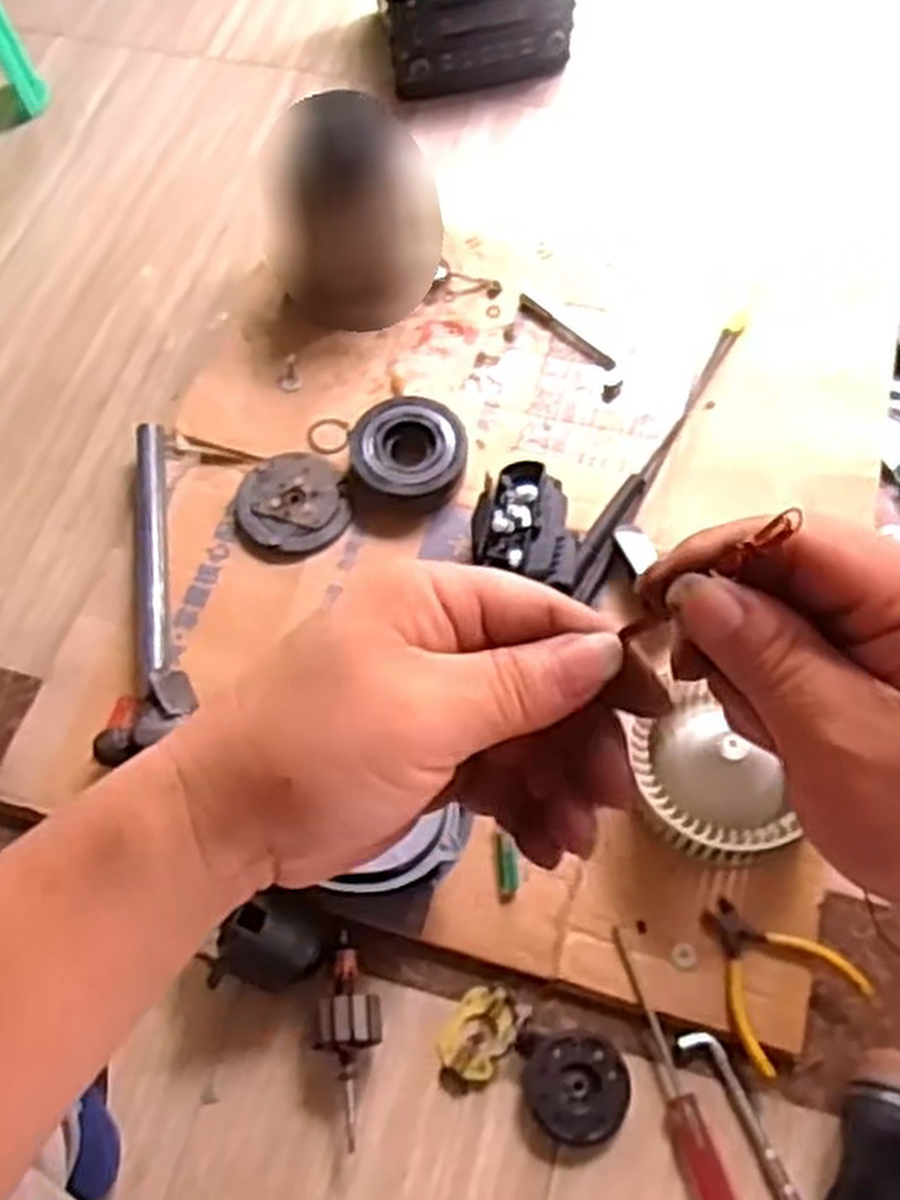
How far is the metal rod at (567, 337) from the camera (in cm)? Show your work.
Opposite edges: (518, 297), (615, 370)
Real span parallel to the image plane: about 11.3 cm
Span in the image = sqrt((615 - 518)^2 + (370 - 297)^2) = 121 px
Focal length: about 1070 px
Depth = focal length * real span / span in the image = 1070 * 11.3 / 121 = 99.9 cm
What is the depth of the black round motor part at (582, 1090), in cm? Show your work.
Opposite edges: (575, 1030), (575, 1151)
Real span parallel to the image plane: about 8.1 cm
Span in the image = 1151 - 1030 = 121 px
Depth = focal length * real span / span in the image = 1070 * 8.1 / 121 = 71.6 cm
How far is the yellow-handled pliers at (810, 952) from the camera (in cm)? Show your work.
Opposite edges: (722, 897), (771, 1080)
Real span parallel to the image plane: about 13.0 cm
Span in the image = sqrt((771 - 722)^2 + (1080 - 897)^2) = 189 px
Depth = focal length * real span / span in the image = 1070 * 13.0 / 189 = 73.6 cm
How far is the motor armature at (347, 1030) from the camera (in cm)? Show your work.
Opposite edges: (339, 933), (348, 1154)
Real span parallel to the image plane: about 14.9 cm
Span in the image = sqrt((348 - 339)^2 + (1154 - 933)^2) = 221 px
Depth = focal length * real span / span in the image = 1070 * 14.9 / 221 = 72.1 cm
